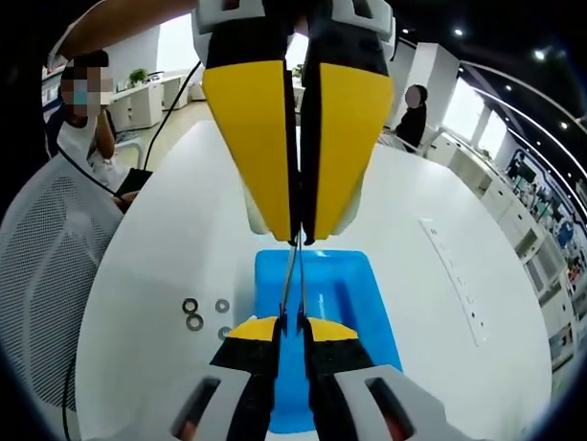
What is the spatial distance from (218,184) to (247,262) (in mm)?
174

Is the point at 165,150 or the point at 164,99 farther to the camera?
the point at 164,99

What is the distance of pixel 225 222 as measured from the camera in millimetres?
284

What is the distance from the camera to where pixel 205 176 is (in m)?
0.356

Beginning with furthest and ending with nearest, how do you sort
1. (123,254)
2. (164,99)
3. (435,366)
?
1. (164,99)
2. (123,254)
3. (435,366)

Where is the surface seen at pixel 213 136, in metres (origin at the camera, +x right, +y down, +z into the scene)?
(-0.225, -0.237, 0.503)

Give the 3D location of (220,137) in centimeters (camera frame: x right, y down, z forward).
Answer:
(-20.1, -23.0, 50.3)

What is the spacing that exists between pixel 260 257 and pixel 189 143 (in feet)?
1.428

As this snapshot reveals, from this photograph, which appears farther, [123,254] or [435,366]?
[123,254]

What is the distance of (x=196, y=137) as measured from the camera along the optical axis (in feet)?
1.600

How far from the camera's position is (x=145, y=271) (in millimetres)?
198

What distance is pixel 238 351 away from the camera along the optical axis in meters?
0.067

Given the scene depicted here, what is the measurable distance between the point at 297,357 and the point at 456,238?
1.462ft

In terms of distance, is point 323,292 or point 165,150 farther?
point 165,150

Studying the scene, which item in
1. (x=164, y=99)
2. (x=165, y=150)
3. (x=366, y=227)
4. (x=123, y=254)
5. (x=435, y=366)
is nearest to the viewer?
(x=435, y=366)

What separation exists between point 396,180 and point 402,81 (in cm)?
416.6

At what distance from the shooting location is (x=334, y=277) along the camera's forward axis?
0.774 ft

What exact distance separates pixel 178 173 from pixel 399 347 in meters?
0.471

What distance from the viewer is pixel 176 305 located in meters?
0.181

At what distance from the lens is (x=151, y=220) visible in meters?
0.257

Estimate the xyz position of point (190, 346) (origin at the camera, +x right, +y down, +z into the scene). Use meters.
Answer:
(-0.104, 0.124, 0.154)

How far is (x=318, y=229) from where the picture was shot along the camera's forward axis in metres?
0.051

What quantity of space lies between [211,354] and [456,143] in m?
3.363
